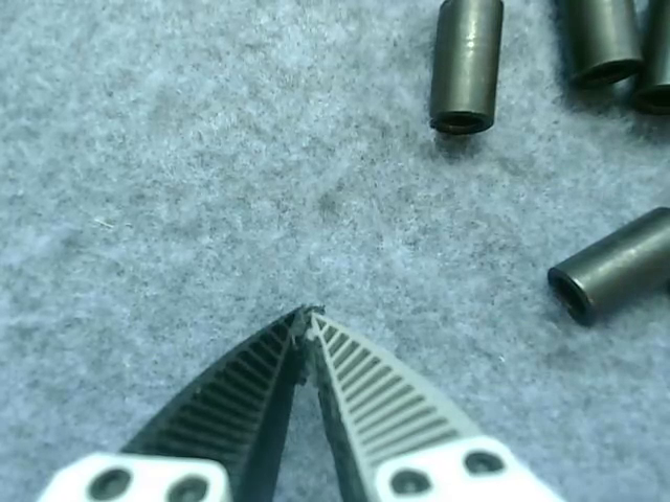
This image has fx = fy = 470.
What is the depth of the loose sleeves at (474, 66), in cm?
12.5
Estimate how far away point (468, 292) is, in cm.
13.5
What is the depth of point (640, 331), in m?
0.13
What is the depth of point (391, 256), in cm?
13.7
